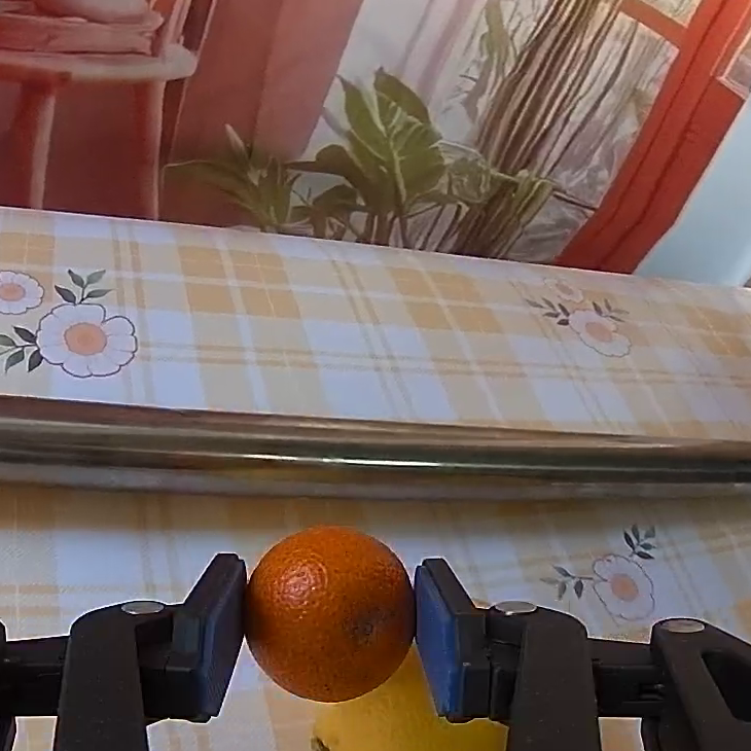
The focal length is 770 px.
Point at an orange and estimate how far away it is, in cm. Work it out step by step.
Location: (330, 598)
Edges: (329, 527), (329, 702)
Span in pixels = 702 - 527 = 175 px
Actual span ≈ 3.4 cm
Distance = focal length × actual span / span in pixels = 770 × 3.4 / 175 = 15.0 cm
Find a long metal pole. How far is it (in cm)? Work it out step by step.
Location: (319, 450)
Edges: (256, 494), (262, 415)
Span in pixels = √((262 - 256)² + (494 - 415)²) = 79 px
Actual span ≈ 2.5 cm
Distance = focal length × actual span / span in pixels = 770 × 2.5 / 79 = 24.4 cm
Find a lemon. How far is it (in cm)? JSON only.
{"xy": [388, 738], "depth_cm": 17.9}
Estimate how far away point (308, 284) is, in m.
0.351
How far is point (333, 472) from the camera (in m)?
0.249
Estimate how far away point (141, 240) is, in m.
0.342
